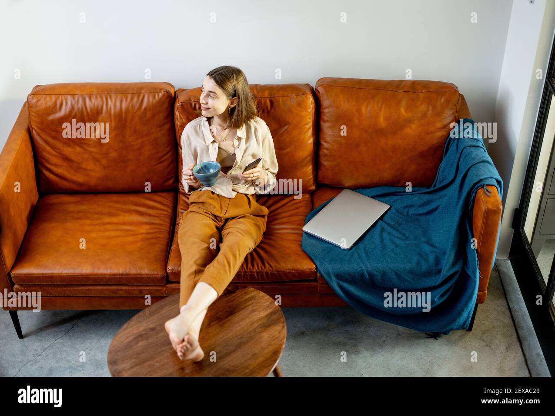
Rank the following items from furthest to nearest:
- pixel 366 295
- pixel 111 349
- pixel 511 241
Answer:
pixel 511 241
pixel 366 295
pixel 111 349

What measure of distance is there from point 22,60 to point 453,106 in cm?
225

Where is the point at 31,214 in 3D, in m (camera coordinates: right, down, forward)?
(-1.23, 0.03, 2.81)

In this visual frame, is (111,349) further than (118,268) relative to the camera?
No

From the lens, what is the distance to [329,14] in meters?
2.90

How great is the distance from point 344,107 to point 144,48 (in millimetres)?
1104

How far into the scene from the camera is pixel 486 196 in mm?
2365

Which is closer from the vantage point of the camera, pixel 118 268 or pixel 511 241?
pixel 118 268

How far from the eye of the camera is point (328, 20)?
292 centimetres

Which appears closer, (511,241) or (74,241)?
(74,241)

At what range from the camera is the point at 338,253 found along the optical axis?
100 inches

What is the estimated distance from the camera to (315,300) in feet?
8.59

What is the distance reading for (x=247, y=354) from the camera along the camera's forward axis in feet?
6.65

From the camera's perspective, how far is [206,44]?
297 cm

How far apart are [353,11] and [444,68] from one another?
1.92 feet

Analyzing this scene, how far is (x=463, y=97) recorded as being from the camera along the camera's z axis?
290cm

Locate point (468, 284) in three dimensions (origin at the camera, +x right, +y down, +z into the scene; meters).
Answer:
(0.83, 0.33, 2.46)

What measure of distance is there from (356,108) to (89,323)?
5.62ft

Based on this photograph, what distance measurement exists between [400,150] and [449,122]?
0.91 feet

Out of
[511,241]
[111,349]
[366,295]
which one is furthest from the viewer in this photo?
[511,241]

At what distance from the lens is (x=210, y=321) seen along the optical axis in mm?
2172

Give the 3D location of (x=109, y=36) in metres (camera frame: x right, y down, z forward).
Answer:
(-0.88, -0.89, 2.94)

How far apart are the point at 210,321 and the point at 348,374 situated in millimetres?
755
